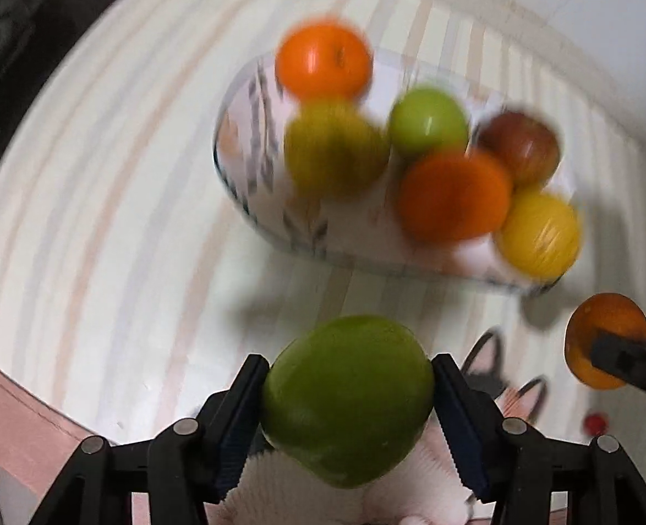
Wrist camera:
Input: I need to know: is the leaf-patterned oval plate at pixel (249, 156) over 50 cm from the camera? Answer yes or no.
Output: No.
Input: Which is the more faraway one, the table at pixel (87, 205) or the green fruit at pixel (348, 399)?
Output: The table.
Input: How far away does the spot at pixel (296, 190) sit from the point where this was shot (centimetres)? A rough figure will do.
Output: ~21 cm.
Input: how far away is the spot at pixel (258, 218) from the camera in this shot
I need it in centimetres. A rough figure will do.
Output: ~18 cm.
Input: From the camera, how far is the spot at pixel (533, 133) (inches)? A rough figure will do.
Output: ~7 in.
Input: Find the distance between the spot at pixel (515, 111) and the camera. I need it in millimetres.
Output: ~189 mm.
